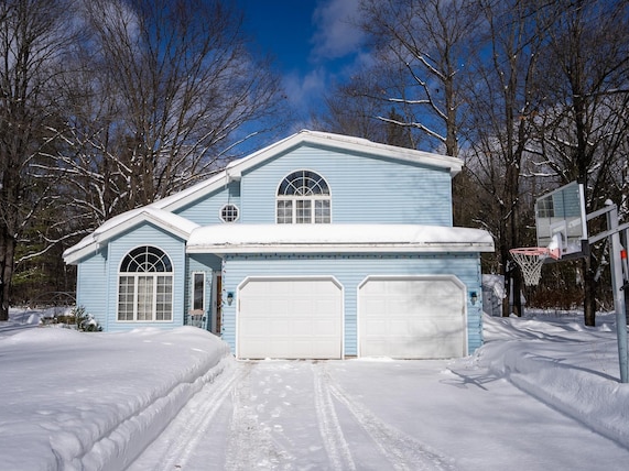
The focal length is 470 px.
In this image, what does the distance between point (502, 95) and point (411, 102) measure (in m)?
3.91

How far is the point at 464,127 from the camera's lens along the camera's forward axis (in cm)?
2113

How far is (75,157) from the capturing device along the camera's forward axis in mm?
21362

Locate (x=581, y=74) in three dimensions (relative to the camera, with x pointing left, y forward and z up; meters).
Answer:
(-8.54, 14.99, 5.17)

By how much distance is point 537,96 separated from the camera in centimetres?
1826

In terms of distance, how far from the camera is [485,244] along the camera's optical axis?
11.3m

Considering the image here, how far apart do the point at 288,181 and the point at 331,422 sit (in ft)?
30.9

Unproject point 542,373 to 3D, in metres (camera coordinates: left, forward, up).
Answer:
(-3.46, 7.10, -2.10)

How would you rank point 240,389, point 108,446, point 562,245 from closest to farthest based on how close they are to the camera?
1. point 108,446
2. point 562,245
3. point 240,389

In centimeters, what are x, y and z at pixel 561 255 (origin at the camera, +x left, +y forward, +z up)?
(-336, 638, -28)

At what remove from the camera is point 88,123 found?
2027 cm

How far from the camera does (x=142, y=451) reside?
4.56 meters

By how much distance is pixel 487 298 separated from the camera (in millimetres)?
24730

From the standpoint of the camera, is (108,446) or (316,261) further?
(316,261)

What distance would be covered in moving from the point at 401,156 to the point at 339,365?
688 centimetres

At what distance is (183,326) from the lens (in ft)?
41.8

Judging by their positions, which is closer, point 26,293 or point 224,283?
point 224,283

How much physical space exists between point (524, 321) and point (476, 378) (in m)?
9.74

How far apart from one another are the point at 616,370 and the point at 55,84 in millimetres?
21382

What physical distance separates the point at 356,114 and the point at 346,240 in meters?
16.5

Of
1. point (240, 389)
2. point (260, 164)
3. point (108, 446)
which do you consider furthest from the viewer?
point (260, 164)

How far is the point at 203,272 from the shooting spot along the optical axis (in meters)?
14.2

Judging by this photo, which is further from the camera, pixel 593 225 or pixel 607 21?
pixel 593 225
